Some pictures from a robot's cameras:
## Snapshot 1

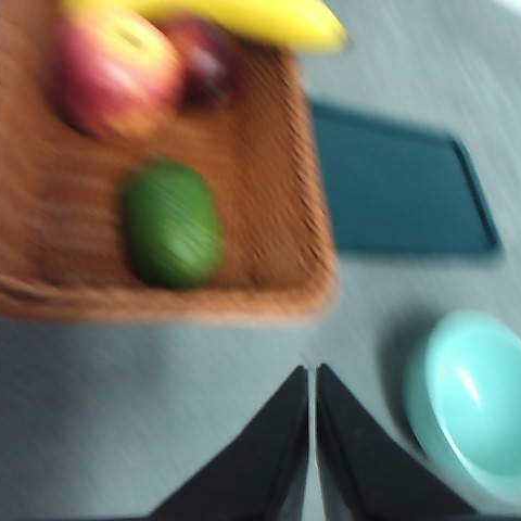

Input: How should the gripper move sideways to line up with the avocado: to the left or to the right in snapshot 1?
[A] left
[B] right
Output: A
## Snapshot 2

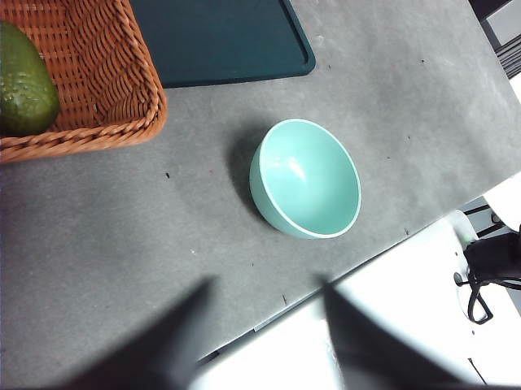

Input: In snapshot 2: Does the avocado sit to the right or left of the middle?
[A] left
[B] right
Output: A
